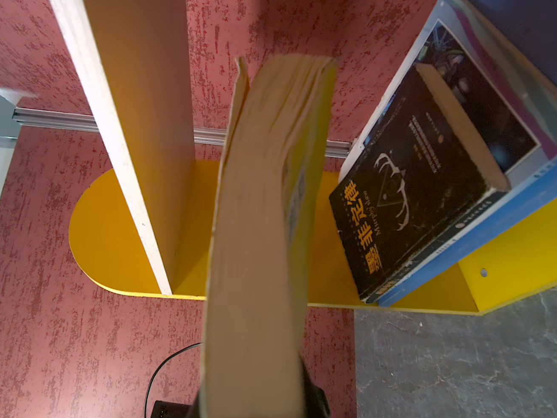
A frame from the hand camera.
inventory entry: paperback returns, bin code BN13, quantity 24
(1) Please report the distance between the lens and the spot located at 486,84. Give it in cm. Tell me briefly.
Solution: About 22.7 centimetres from the camera.
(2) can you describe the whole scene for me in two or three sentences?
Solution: a thick paperback is held upright in front of the camera, page edges facing us, over a brightly painted shelf. more books lean together on the right, including a dark one with chinese characters on its cover. behind it all there's a reddish textured surface with a metal strip, and a patch of grey at the lower right.
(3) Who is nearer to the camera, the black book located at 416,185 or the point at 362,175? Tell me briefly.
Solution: That would be the black book located at 416,185.
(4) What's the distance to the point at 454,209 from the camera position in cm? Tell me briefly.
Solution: I'd say 23.3 centimetres.
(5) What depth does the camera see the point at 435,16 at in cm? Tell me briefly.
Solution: It's about 28.0 centimetres away.
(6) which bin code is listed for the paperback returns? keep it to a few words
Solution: bin code BN13
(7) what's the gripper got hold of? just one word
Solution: book
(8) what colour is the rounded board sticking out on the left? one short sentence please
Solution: the rounded board is yellow.
